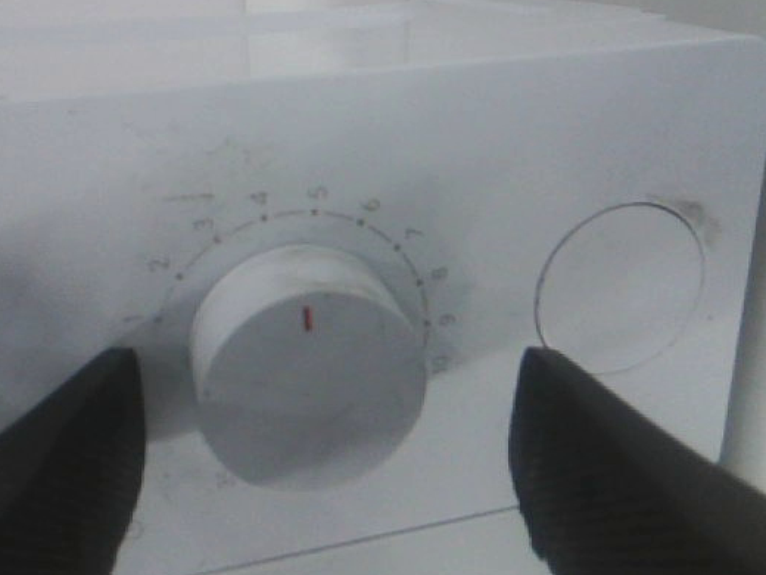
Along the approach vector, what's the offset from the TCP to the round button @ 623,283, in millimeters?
Around 24 mm to go.
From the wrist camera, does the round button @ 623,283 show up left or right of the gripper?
Looks like right.
